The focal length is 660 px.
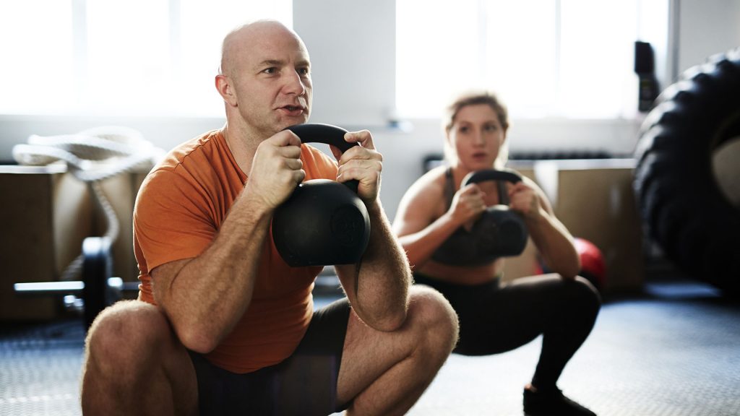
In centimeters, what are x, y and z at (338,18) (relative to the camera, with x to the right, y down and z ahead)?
(-20, -123, 425)

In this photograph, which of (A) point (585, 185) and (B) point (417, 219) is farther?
(A) point (585, 185)

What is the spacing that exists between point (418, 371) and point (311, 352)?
0.83 ft

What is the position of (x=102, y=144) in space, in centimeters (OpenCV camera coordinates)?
(-135, -32, 332)

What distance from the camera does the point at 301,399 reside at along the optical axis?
150 centimetres

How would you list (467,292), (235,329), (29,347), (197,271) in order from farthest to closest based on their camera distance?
(29,347)
(467,292)
(235,329)
(197,271)

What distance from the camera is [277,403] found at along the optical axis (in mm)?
1491

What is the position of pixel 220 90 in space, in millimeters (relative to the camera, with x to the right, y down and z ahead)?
(-342, -268, 1499)

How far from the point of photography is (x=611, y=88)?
523 cm

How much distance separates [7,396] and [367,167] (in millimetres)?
1780

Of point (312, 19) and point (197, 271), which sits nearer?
point (197, 271)

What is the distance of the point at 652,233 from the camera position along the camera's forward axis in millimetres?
3850

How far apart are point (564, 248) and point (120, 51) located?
11.5 ft

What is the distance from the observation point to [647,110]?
498cm

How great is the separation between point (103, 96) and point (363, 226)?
3.73 m

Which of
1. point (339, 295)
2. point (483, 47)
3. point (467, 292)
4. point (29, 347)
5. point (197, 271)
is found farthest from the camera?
point (483, 47)

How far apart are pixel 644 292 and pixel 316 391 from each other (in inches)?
130

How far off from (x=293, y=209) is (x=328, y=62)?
327 cm

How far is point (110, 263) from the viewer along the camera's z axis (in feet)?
9.52

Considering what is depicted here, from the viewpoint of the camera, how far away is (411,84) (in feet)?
15.8

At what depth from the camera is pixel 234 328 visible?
143 cm

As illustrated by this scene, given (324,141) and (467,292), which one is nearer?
(324,141)

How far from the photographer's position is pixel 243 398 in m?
1.45
